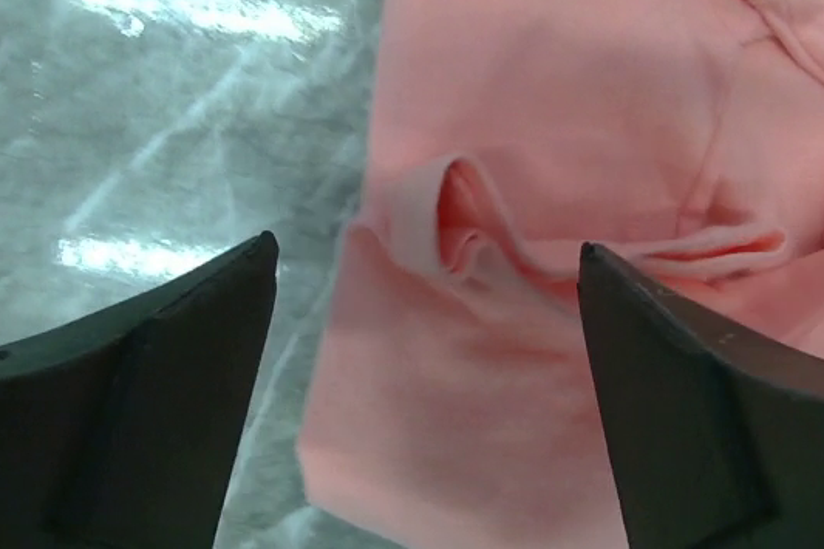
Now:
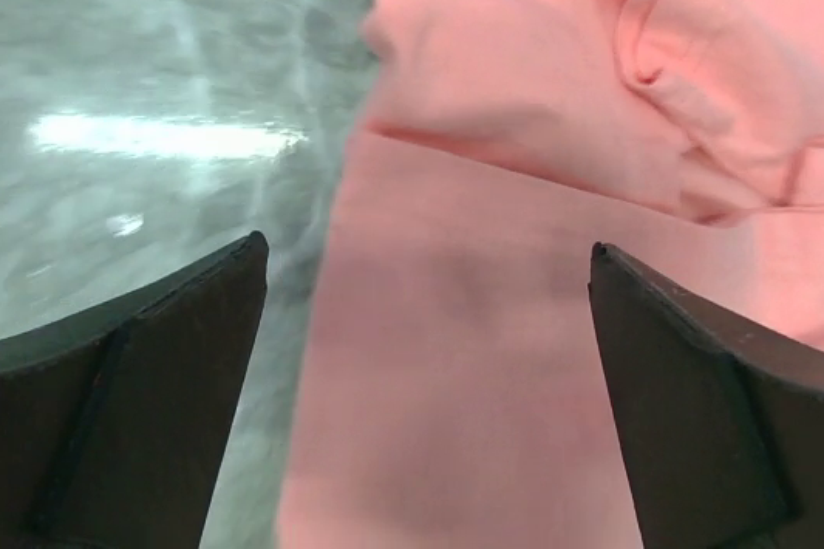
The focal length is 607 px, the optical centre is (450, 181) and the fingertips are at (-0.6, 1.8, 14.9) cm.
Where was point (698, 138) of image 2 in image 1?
[774, 24]
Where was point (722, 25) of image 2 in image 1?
out of view
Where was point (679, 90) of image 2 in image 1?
out of view
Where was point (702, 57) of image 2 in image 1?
out of view
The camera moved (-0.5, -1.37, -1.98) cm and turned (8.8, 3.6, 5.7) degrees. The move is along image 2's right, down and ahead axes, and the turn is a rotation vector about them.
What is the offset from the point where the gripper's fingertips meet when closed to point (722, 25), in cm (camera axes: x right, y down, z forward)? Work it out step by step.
Match in image 1: out of view, so can't triangulate
Depth ≈ 22.4 cm
Right of the camera = (x − centre x) × depth ÷ focal length = (722 − 450) × 22.4 ÷ 607 = 10.0 cm
Down from the camera = (y − centre y) × depth ÷ focal length = (25 − 181) × 22.4 ÷ 607 = -5.8 cm
From the fingertips = (right, down, depth) − fingertips = (10.0, -5.8, 22.4) − (-0.6, 1.8, 14.9) = (10.6, -7.6, 7.5) cm
Between the fingers? no
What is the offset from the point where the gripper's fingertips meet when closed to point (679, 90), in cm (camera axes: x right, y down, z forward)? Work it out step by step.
Match in image 1: out of view, so can't triangulate
Depth ≈ 21.6 cm
Right of the camera = (x − centre x) × depth ÷ focal length = (679 − 450) × 21.6 ÷ 607 = 8.1 cm
Down from the camera = (y − centre y) × depth ÷ focal length = (90 − 181) × 21.6 ÷ 607 = -3.2 cm
From the fingertips = (right, down, depth) − fingertips = (8.1, -3.2, 21.6) − (-0.6, 1.8, 14.9) = (8.7, -5.0, 6.7) cm
Between the fingers? no
